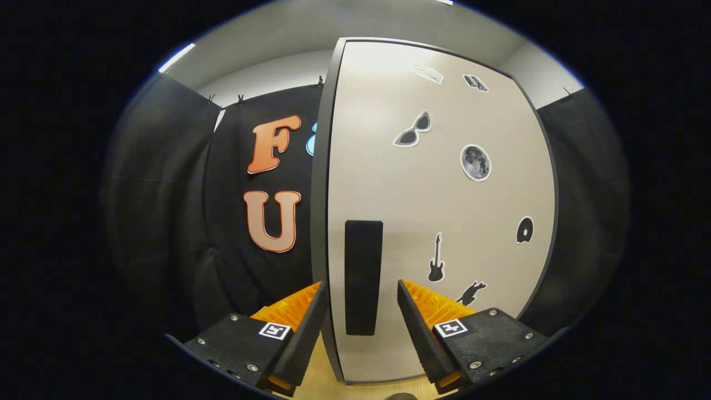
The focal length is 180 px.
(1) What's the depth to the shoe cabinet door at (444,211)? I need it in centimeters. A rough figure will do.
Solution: Roughly 18 centimeters.
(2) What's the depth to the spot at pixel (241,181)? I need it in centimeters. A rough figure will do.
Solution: Roughly 74 centimeters.
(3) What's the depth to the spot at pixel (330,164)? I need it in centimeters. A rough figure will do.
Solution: Roughly 18 centimeters.
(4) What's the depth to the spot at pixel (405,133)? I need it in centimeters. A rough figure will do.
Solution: Roughly 18 centimeters.
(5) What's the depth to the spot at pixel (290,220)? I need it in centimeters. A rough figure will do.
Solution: Roughly 71 centimeters.
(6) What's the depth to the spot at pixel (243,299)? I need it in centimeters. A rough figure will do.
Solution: Roughly 73 centimeters.
